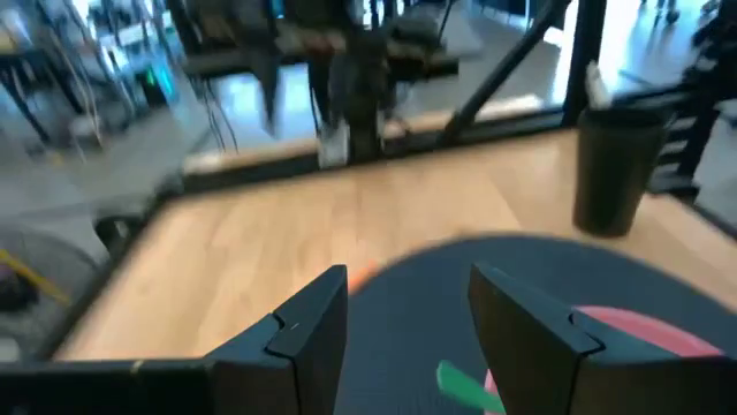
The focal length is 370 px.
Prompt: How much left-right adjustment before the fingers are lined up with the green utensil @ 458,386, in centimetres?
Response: About 3.9 cm right, I think.

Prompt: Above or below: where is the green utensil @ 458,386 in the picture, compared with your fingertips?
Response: In the picture, the green utensil @ 458,386 is below the fingertips.

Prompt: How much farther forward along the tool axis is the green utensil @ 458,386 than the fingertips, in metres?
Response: Approximately 0.067 m.

